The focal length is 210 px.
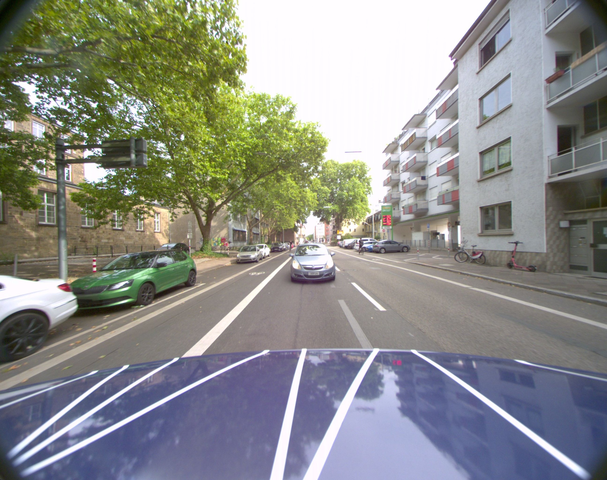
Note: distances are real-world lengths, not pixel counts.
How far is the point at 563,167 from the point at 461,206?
489 centimetres

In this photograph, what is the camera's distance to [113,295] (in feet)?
16.4

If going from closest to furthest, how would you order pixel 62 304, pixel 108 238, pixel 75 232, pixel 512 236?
pixel 62 304
pixel 512 236
pixel 75 232
pixel 108 238

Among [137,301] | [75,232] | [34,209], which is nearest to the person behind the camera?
[137,301]

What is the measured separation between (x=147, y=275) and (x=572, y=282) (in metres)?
13.3

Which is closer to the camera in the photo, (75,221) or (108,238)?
(75,221)

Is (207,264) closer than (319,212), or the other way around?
(207,264)

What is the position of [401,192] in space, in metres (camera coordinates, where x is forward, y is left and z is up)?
(32.33, -14.65, 7.49)

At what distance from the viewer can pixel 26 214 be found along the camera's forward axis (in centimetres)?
1800

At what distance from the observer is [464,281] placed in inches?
328

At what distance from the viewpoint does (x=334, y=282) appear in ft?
27.4

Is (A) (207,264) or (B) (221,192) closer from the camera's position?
(A) (207,264)

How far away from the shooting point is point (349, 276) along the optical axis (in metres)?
9.57

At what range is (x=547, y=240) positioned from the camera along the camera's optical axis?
26.9 ft

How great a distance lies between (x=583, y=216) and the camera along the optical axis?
7.57 metres

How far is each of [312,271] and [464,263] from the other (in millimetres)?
9970

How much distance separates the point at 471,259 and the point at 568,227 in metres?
4.02

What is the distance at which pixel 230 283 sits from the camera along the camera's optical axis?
8962mm

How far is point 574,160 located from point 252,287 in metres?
12.1

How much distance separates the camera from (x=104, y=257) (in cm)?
2073

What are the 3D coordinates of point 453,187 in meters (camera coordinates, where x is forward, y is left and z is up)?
(20.88, -14.53, 5.39)

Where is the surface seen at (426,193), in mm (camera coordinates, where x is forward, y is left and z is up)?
(25719, -14641, 5958)

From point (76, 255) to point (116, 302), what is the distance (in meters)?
25.3
